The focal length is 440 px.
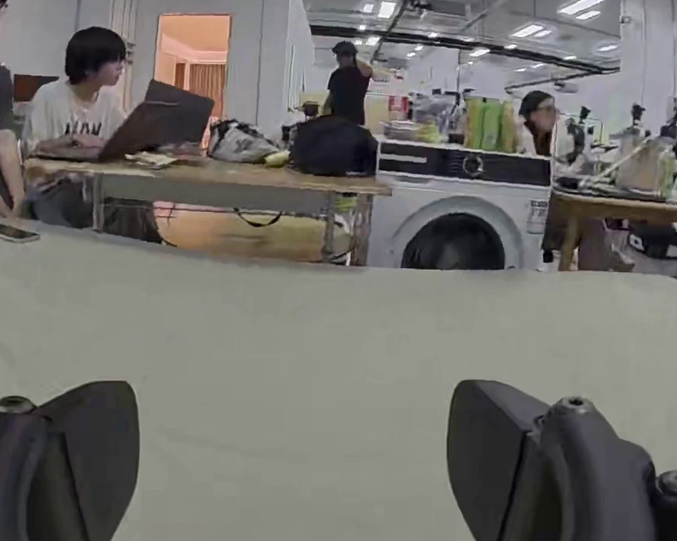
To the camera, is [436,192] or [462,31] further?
[462,31]

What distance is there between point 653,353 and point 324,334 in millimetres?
555

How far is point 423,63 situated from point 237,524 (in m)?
8.47

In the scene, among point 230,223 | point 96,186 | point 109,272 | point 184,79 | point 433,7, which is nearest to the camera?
point 109,272

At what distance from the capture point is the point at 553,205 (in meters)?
1.33

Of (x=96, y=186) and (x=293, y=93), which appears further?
(x=293, y=93)

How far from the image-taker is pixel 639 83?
4.99 metres

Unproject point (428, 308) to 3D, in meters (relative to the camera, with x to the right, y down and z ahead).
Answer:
(0.163, 0.072, 0.787)

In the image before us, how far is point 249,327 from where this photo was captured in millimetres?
642

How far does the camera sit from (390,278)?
0.94 m

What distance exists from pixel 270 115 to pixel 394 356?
5780 mm

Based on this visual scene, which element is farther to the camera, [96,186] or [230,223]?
[230,223]

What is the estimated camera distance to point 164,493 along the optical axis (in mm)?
319

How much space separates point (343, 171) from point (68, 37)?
18.703ft

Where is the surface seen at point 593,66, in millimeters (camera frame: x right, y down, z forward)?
(5157, -3709, 7029)

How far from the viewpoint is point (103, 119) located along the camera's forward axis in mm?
1439

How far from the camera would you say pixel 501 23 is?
725.6 centimetres

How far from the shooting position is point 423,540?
31.3 centimetres

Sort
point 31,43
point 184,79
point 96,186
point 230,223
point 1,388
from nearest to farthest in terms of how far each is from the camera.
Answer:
point 1,388 < point 96,186 < point 230,223 < point 31,43 < point 184,79

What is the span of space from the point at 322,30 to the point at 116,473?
27.476 ft

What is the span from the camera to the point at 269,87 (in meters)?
5.68

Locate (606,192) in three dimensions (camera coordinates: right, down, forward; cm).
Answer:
(92.3, -22.5, 130.9)

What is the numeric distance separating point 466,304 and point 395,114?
1.01m
